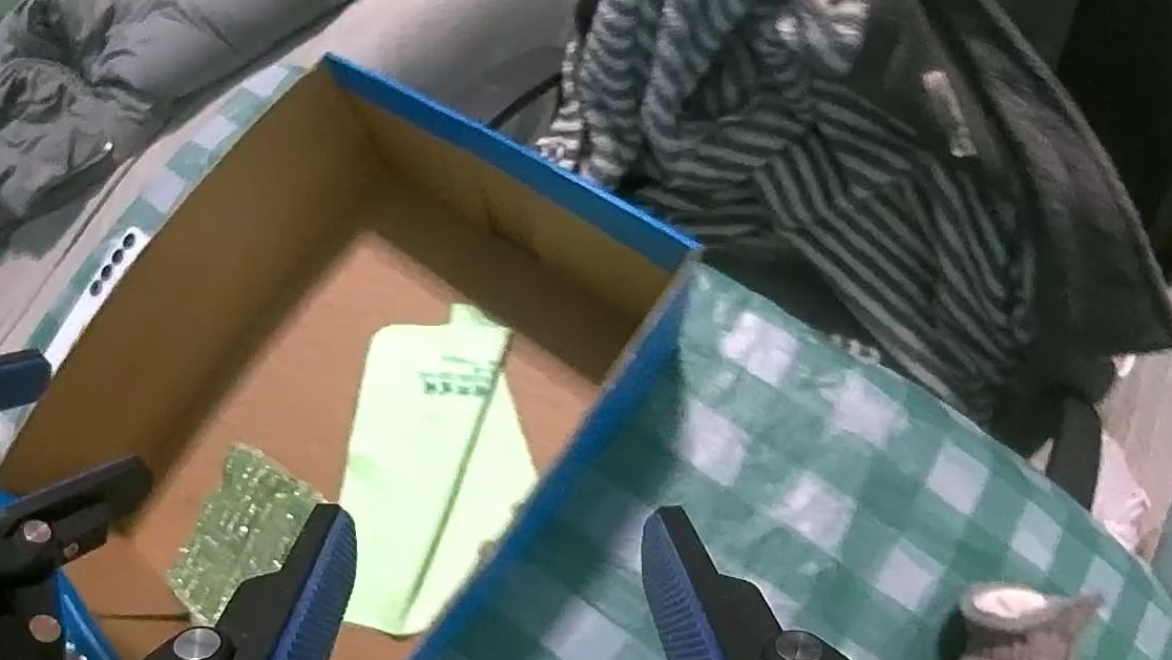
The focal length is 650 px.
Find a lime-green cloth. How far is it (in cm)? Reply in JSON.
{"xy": [439, 473], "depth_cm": 33.8}
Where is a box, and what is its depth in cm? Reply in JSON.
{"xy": [363, 207], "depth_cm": 40.4}
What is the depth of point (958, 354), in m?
0.46
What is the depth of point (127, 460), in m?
0.15
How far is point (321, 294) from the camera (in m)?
0.39
